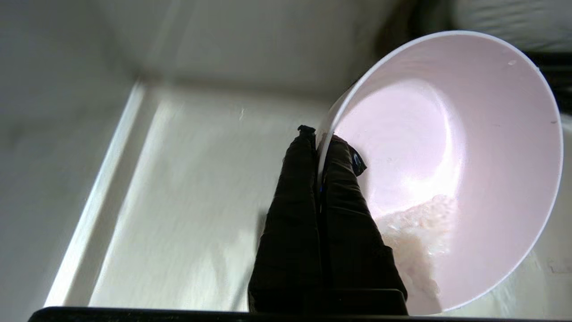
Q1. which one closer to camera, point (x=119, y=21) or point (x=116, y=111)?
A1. point (x=119, y=21)

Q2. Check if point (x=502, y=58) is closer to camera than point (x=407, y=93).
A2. yes

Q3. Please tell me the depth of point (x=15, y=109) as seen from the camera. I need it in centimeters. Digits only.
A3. 25

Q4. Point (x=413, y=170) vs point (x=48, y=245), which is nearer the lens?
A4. point (x=413, y=170)

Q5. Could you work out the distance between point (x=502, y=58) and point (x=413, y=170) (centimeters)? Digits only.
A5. 8

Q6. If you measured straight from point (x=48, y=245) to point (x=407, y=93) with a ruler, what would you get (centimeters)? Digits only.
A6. 34

